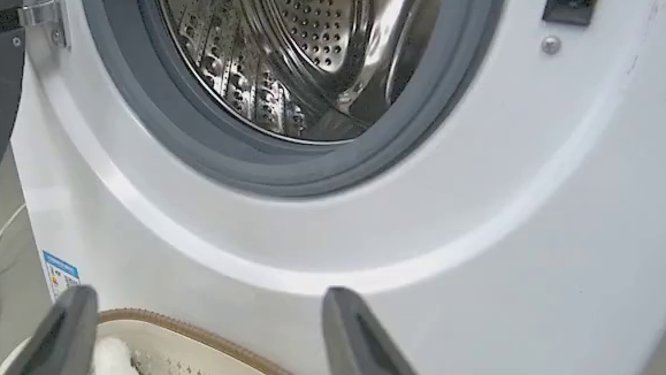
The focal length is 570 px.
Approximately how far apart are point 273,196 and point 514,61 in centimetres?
19.7

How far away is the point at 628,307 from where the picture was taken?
1.143ft

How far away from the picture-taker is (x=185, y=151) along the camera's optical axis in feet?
1.616

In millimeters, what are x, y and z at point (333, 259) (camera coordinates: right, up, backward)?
(-1, -56, -453)

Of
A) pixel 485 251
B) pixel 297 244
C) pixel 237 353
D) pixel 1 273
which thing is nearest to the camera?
pixel 485 251

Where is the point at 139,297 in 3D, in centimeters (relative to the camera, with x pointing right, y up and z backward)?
(-20.7, -11.6, -57.8)

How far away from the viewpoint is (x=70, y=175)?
1.817 ft

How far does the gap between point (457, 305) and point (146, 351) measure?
0.328 meters

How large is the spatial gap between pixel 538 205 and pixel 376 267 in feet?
0.413

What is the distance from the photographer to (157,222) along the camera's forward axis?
527 mm

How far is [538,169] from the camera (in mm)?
357

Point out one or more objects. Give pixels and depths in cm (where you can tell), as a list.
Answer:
- perforated steel drum (289, 1)
- white front-loading washing machine (495, 206): 37.7 cm

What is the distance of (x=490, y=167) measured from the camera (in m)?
0.373

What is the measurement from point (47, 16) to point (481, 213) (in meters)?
0.398

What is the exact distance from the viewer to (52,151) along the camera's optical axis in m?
0.554

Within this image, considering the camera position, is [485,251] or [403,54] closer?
[485,251]

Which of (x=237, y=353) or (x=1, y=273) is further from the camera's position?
(x=1, y=273)

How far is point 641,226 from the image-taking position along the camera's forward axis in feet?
1.081
